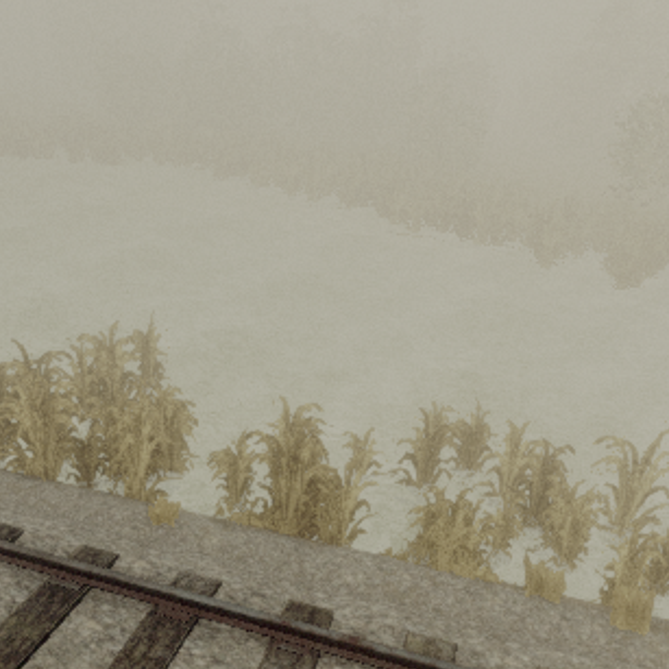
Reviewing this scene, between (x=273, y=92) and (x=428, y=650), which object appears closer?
(x=428, y=650)

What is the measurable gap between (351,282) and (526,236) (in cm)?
676

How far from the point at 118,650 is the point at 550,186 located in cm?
3093

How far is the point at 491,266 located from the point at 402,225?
16.1 ft

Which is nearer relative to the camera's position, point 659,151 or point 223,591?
point 223,591

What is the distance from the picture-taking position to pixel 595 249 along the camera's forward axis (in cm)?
2380

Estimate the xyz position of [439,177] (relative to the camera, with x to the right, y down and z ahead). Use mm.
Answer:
(4014, -5934, 29193)

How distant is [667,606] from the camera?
8.69m

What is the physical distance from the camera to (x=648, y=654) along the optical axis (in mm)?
6719

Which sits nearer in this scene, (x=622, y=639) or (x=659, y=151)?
(x=622, y=639)

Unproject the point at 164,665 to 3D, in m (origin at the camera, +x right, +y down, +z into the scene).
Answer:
(-1.53, 2.98, 5.81)

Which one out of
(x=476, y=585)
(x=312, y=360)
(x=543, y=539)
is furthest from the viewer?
(x=312, y=360)

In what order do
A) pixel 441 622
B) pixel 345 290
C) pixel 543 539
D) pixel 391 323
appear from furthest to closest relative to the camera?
pixel 345 290, pixel 391 323, pixel 543 539, pixel 441 622

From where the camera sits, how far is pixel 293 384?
46.9ft

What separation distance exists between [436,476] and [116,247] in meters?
16.7

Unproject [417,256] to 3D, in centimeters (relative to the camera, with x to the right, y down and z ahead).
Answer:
(266, -242, 2397)
